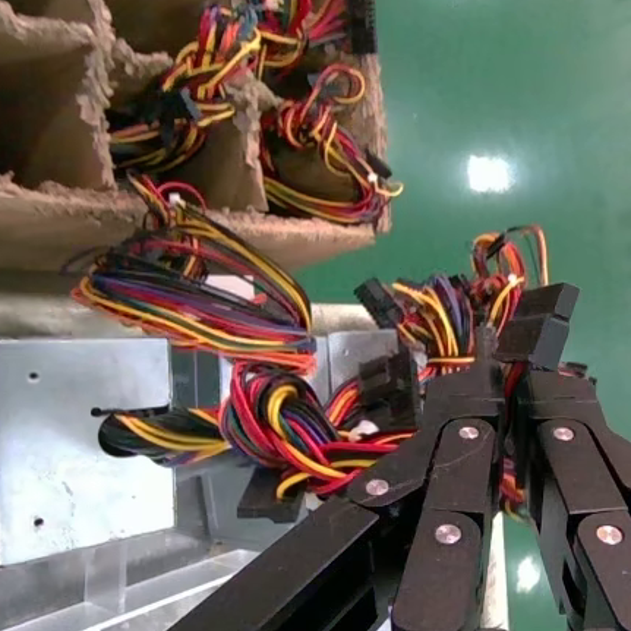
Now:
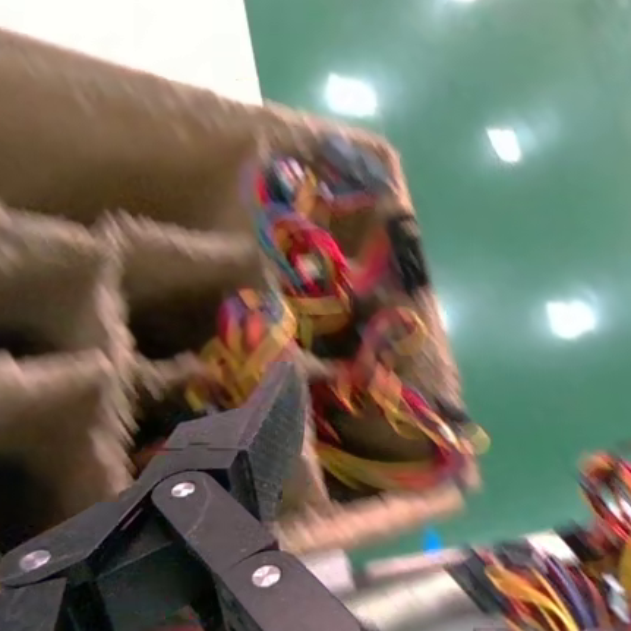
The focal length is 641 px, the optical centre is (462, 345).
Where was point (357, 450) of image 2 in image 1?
[291, 183]
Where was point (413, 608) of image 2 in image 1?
[321, 320]
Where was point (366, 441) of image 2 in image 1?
[300, 176]
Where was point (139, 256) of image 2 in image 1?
out of view
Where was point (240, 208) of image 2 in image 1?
out of view
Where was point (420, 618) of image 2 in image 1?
[325, 325]
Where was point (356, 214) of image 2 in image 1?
out of view
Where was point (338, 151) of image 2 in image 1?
out of view
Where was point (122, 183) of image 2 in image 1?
out of view
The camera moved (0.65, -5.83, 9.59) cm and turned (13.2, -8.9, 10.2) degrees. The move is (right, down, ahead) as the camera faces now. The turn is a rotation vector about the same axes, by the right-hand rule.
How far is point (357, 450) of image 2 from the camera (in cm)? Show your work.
Same point in image 1: (291, 183)
Lens distortion: small
Corrected for the turn = (291, 183) rotated by (-13.2, 8.9, -10.2) degrees = (385, 358)
Shift in y = 358 - 450 = -92 px
Pixels from centre = 358 - 345 = 13 px
Depth = (focal length × move down - pixels from centre × move ahead) / shift = (641 × (-5.83) - 13 × 9.59) / (-92) = (-3737.03 - 124.67) / (-92) = -3861.7 / (-92) = 42.0 cm
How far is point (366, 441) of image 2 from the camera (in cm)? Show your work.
Same point in image 1: (300, 176)
Lens distortion: small
Corrected for the turn = (300, 176) rotated by (-13.2, 8.9, -10.2) degrees = (393, 350)
Shift in y = 350 - 441 = -91 px
Pixels from centre = 350 - 345 = 5 px
Depth = (focal length × move down - pixels from centre × move ahead) / shift = (641 × (-5.83) - 5 × 9.59) / (-91) = (-3737.03 - 47.95) / (-91) = -3784.98 / (-91) = 41.6 cm
